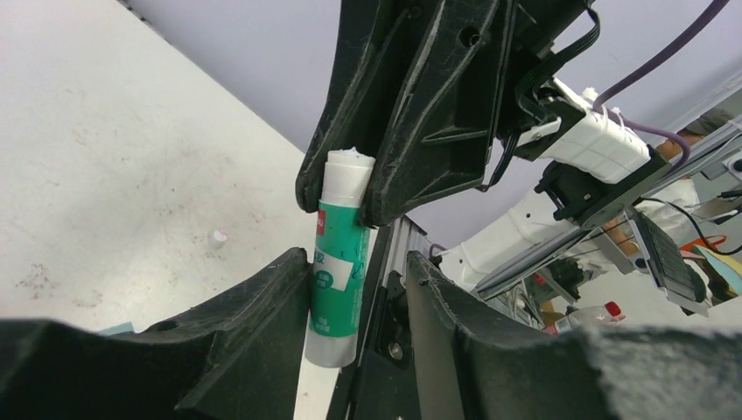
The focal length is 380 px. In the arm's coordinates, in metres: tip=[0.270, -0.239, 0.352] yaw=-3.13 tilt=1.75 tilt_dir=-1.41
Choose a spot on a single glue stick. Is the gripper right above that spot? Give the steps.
Single glue stick: pixel (337, 280)
Going straight down, the gripper lands at: (356, 257)
Gap right in the image ≈ -0.009 m
Gap up in the image ≈ -0.019 m
Image right, in the arm's axes = (cos(yaw), sin(yaw)) = (cos(-3.13), sin(-3.13)) = (-1.000, -0.012)
Image up, in the arm's axes = (-sin(yaw), cos(yaw)) = (0.012, -1.000)
Move = gap right × image right + gap up × image up = -0.009 × (-1.000, -0.012) + (-0.019) × (0.012, -1.000) = (0.009, 0.019) m
Goal = tip + move = (0.270, -0.239) + (0.009, 0.019) = (0.279, -0.220) m
Length of the move = √(0.009² + 0.019²) = 0.021 m
Lined up (within 0.02 m)? 0.021 ≥ 0.02, so no
